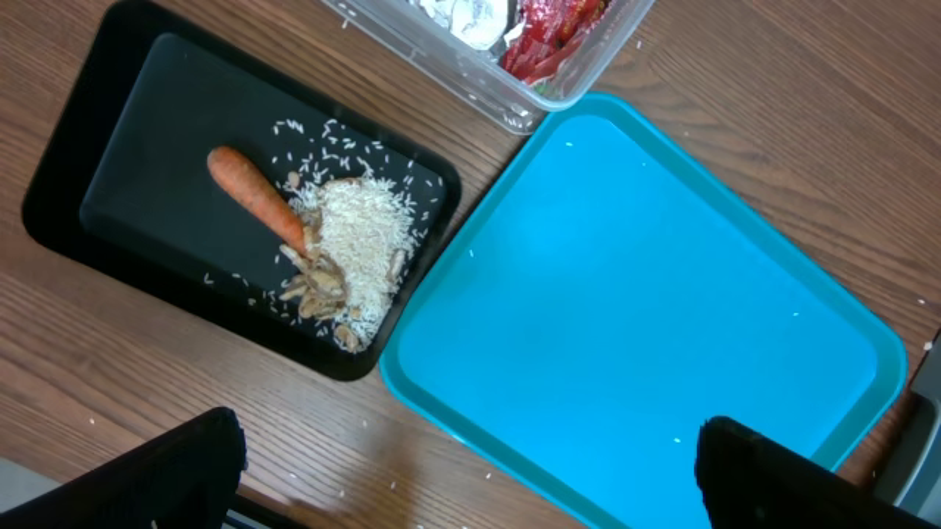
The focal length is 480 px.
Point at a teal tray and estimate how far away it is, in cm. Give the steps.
Location: (622, 315)
Edge pixels: (534, 489), (756, 214)
Size in pixels = sqrt((756 - 534)^2 + (489 - 214)^2) = 353 px
Physical size ≈ 30.2 cm
Distance from the camera = focal length * physical size / size in pixels = 480 * 30.2 / 353 = 41.1 cm
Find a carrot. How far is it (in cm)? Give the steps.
Location: (237, 175)
Edge pixels: (212, 151), (304, 243)
Size in pixels = sqrt((304 - 212)^2 + (243 - 151)^2) = 130 px
Physical size ≈ 9.1 cm
Distance from the camera = focal length * physical size / size in pixels = 480 * 9.1 / 130 = 33.6 cm
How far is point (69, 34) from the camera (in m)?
0.35
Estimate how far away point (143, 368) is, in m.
0.39
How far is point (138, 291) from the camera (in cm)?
37.7
